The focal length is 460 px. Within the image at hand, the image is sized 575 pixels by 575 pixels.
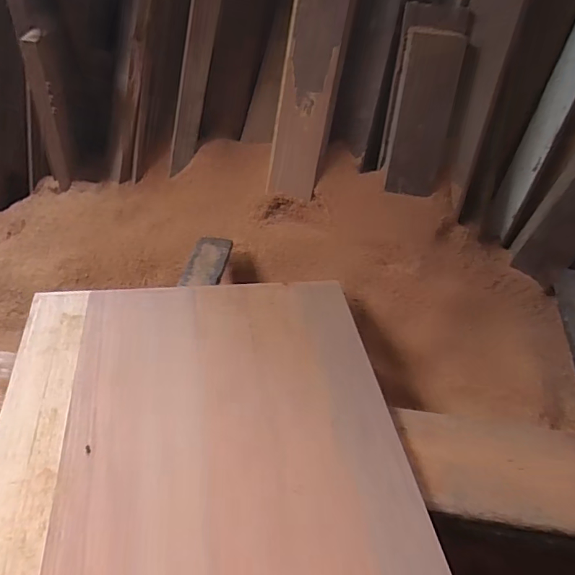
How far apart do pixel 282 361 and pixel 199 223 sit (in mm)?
534

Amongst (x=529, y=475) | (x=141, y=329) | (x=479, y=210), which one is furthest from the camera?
(x=479, y=210)

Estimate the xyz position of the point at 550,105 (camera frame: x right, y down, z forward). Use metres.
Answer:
(0.596, -0.414, 1.053)

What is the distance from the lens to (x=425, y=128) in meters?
1.071

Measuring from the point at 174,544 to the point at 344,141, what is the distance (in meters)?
0.907

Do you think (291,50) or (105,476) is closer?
(105,476)

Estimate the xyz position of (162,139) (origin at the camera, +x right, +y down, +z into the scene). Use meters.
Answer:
(-0.345, -0.408, 1.276)

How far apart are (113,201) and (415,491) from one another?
107.4cm

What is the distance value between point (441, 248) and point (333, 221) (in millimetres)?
266

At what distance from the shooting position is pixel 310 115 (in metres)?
1.088

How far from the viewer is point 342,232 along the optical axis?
114.3 cm

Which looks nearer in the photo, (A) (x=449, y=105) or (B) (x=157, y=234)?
(A) (x=449, y=105)

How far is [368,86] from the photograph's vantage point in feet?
3.464

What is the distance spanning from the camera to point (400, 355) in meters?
1.024

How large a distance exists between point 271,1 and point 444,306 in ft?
2.657

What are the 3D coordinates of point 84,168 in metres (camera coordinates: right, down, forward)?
(-0.590, -0.346, 1.351)

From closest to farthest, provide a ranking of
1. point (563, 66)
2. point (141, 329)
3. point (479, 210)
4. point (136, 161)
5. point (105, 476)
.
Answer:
point (105, 476)
point (141, 329)
point (563, 66)
point (479, 210)
point (136, 161)

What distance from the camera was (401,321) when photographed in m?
1.046

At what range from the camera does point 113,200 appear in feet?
4.318

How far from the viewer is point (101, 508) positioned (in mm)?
642

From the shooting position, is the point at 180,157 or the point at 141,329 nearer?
the point at 141,329

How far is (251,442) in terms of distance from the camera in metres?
0.711

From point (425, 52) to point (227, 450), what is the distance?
89.8cm
